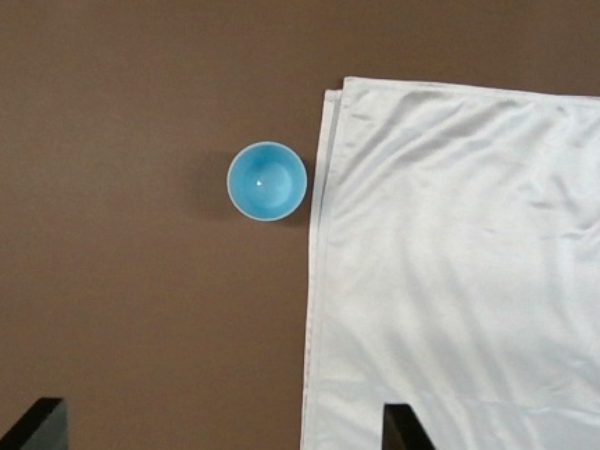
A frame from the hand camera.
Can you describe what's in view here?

A small round blue cup sits on a plain brown surface, seen from above. To its right lies a folded, shiny white cloth that runs out of the frame. The dark tips of a gripper show at the bottom edge.

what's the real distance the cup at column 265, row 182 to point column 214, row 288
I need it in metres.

0.132 meters

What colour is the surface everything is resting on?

The surface is brown.

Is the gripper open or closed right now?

The gripper is open, with its two fingers well apart.

